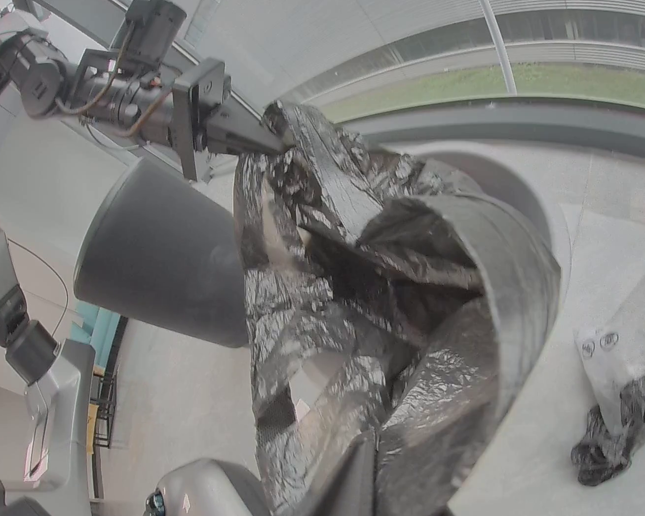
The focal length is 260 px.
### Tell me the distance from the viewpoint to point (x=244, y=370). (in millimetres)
658 millimetres

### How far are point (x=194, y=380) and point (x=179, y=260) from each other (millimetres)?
634 millimetres

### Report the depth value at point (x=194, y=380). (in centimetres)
86.6 centimetres

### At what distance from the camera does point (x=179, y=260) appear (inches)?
18.5 inches

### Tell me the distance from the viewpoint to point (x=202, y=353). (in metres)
0.892 metres

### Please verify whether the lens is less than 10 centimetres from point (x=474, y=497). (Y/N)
N

